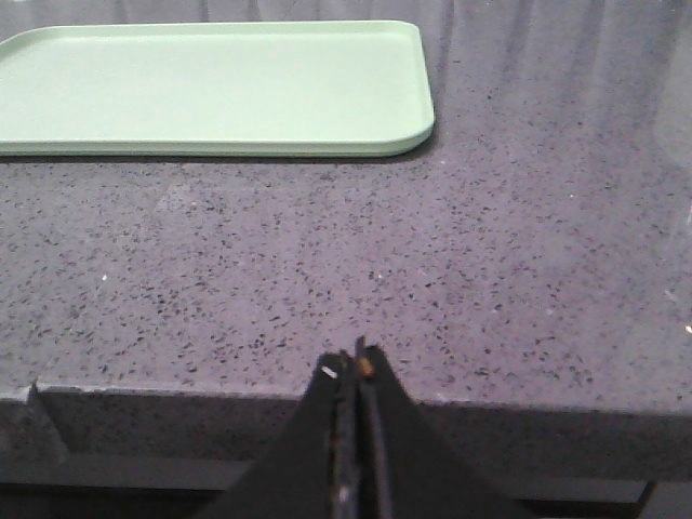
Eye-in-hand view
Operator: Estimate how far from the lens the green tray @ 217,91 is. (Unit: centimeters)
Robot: Somewhere near 39.3 cm.
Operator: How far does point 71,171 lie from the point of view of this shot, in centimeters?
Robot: About 30.4 cm.
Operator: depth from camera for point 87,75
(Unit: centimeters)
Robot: Its depth is about 42.7 cm.
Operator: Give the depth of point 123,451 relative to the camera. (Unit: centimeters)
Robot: 18.7 cm.
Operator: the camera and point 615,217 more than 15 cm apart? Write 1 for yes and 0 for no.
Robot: 1
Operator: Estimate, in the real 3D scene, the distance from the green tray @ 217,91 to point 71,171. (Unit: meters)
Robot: It's about 0.130 m.
